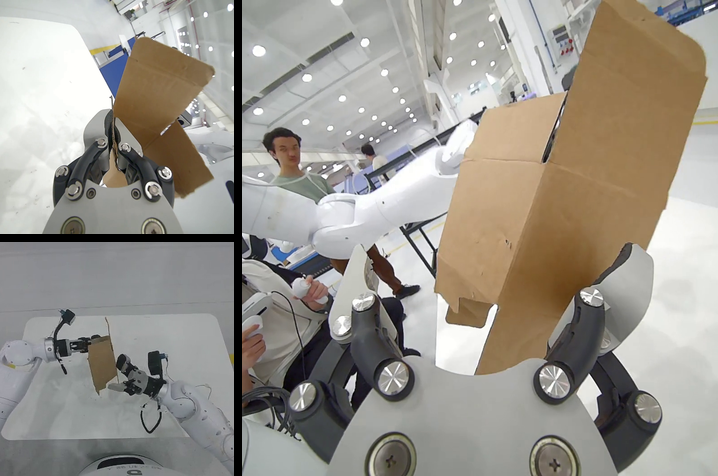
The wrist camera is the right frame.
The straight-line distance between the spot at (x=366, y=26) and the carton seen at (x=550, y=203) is 508 centimetres.
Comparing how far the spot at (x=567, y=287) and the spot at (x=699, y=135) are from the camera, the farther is the spot at (x=699, y=135).
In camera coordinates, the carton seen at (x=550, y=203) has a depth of 10 centimetres.
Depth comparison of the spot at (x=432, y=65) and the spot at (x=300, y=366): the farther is the spot at (x=432, y=65).
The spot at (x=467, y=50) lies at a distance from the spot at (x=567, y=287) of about 630 centimetres.
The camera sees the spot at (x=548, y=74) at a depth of 312 centimetres.
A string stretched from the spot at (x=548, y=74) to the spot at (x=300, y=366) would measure 416 centimetres.
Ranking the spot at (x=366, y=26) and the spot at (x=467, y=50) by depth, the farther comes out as the spot at (x=467, y=50).
